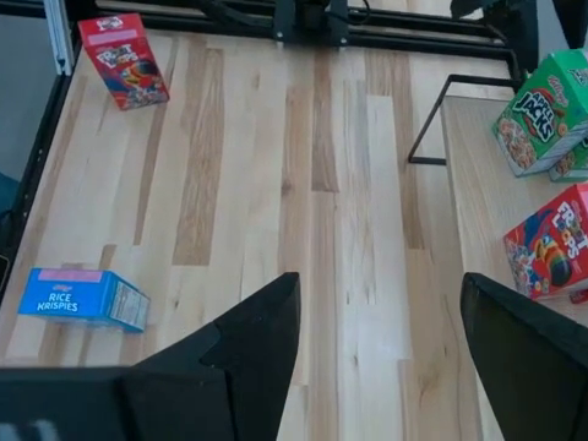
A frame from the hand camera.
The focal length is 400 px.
**Question:** Sliding the green cereal box at pixel (x=566, y=99) straight sideways out of the frame, which way is the shorter trip, left or right?
**Answer:** right

**Question:** If you counted objects on each side of the photo's vertical midline, which side's count, right or left, would leave out the blue box at pixel (x=87, y=295)?
**Answer:** right

**Question:** Would it be wrong to say the red cereal box at pixel (x=577, y=246) is in the left half of the picture?
**Answer:** yes

